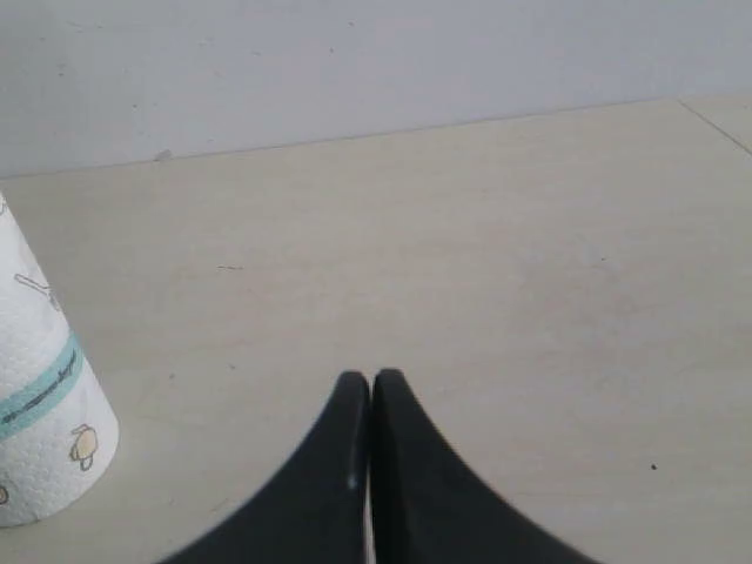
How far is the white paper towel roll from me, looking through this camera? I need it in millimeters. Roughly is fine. 296mm
